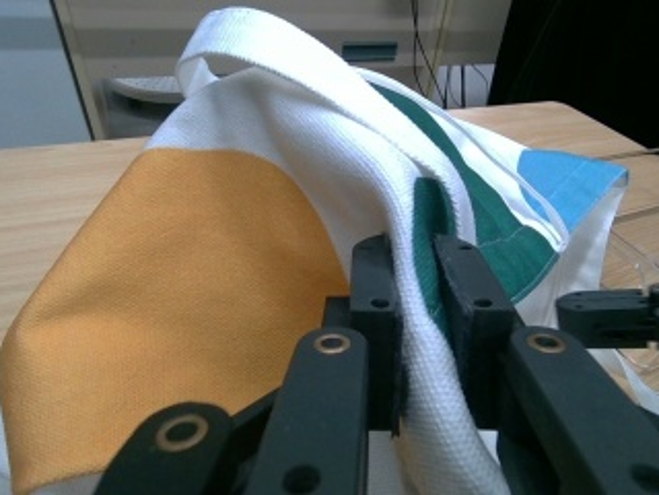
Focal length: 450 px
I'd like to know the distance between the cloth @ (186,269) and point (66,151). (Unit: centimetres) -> 41.7 centimetres
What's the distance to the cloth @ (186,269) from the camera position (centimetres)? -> 12.8 centimetres
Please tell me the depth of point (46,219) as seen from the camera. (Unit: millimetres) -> 382 millimetres
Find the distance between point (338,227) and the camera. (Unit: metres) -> 0.128 metres
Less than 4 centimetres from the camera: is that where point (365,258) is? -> No
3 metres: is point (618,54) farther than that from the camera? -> No
